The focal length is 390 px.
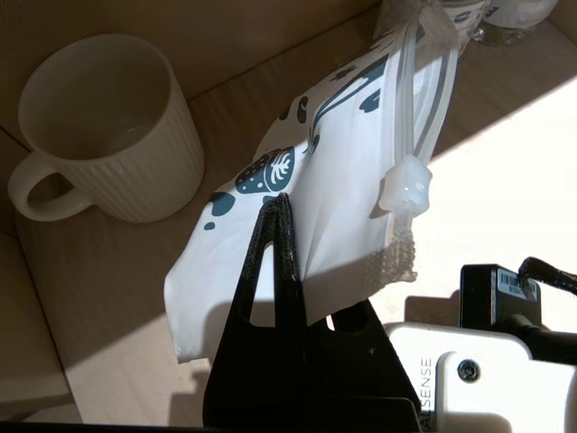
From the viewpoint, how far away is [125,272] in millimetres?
276

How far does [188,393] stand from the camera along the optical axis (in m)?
0.249

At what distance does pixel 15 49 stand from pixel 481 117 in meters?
0.332

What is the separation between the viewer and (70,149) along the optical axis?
0.790 ft

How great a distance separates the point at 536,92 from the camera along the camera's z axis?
334 mm

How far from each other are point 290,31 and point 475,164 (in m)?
0.186

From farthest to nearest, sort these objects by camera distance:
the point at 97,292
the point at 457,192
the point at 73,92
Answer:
1. the point at 457,192
2. the point at 97,292
3. the point at 73,92

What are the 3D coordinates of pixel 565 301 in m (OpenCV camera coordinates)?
(0.183, 0.057, 0.272)

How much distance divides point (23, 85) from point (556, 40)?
1.371 ft

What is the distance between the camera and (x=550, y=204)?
0.298 m

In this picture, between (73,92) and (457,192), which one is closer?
(73,92)

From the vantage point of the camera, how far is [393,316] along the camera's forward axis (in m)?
0.269

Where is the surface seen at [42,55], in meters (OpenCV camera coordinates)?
(-0.150, -0.099, 0.226)

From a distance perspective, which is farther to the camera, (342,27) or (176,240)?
(342,27)

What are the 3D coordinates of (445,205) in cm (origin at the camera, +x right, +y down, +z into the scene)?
(11.5, -0.8, 29.9)

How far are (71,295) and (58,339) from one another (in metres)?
0.031

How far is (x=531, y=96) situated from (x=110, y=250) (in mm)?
355

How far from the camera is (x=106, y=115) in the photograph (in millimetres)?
269

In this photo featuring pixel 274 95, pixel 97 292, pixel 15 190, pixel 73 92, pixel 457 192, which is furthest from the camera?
pixel 274 95

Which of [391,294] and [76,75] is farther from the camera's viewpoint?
[391,294]

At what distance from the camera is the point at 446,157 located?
0.313 metres

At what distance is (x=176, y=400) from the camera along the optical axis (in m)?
0.247

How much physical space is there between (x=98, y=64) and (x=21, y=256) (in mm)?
154
